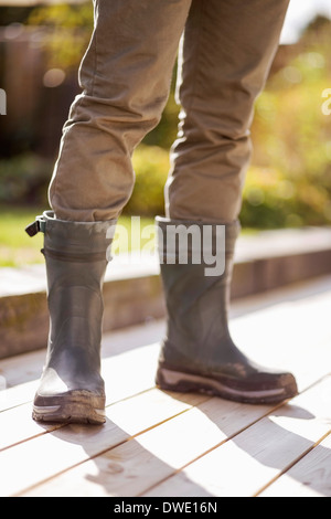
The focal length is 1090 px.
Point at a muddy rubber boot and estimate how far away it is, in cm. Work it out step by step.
Position in the image: (73, 319)
Edges: (71, 421), (75, 222)
Size in the image = √((75 - 71)² + (421 - 222)²) = 199 px
True size ≈ 37.3 cm
Depth = focal length × true size / size in the image = 1090 × 37.3 / 199 = 204.3 cm
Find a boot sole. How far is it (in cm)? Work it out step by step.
Position in the image: (221, 388)
Edges: (156, 379), (295, 395)
Size in the image = √((295 - 156)² + (395 - 379)²) = 140 px
True size ≈ 29.3 cm
Depth = focal length × true size / size in the image = 1090 × 29.3 / 140 = 228.1 cm
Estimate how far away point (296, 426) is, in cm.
208.8
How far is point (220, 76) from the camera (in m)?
2.222
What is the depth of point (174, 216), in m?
2.293
